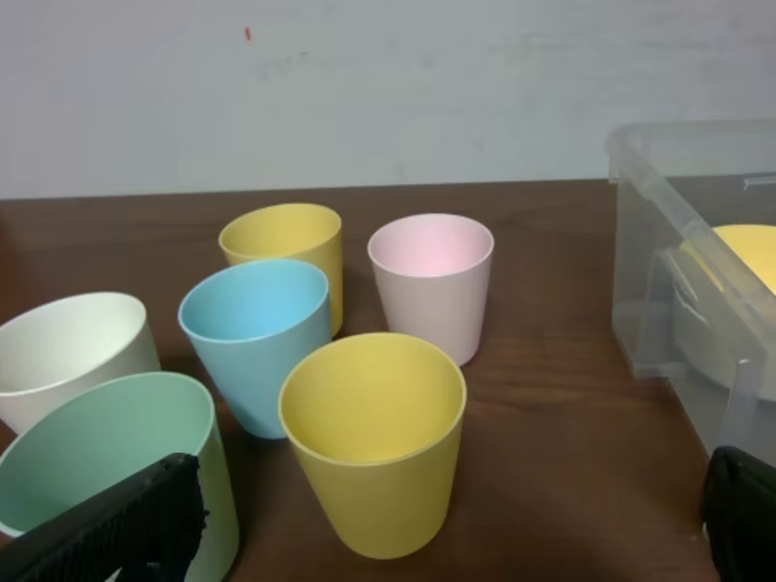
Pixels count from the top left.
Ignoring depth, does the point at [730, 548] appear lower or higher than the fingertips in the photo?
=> The point at [730, 548] is lower in the photo.
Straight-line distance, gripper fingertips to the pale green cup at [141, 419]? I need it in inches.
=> Estimated at 7.7 inches.
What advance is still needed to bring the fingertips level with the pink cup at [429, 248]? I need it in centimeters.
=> Approx. 25.9 centimeters.
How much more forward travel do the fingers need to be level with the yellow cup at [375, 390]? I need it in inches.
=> 5.3 inches forward.
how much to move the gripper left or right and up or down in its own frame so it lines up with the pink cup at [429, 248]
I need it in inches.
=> The in-plane displacement from the gripper axis to the pink cup at [429, 248] amounts to 0.3 inches left and 2.2 inches down.
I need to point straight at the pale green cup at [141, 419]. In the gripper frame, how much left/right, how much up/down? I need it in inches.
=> Move the gripper 5.3 inches left and 3.3 inches down.
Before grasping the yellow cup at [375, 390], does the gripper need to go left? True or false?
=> true
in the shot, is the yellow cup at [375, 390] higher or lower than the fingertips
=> In the shot, the yellow cup at [375, 390] appears higher than the fingertips.
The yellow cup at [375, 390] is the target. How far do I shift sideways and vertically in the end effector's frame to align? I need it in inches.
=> The alignment correction needed for the yellow cup at [375, 390] in the gripper's frame is 1.2 inches left and 3.2 inches down.
